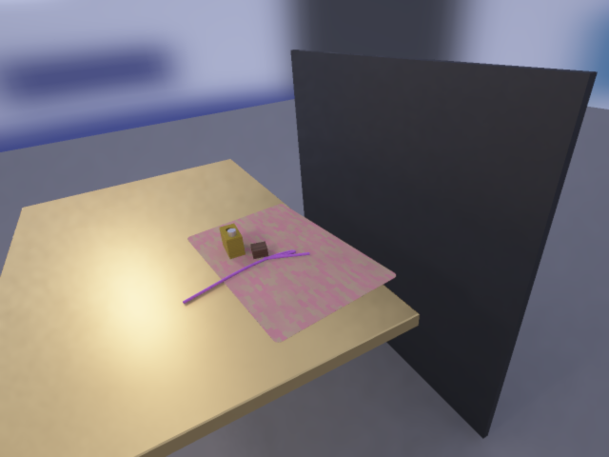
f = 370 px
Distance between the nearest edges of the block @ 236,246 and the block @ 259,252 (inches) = 0.6
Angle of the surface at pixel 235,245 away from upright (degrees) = 0
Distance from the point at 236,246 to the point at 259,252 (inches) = 2.1
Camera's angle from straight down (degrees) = 60
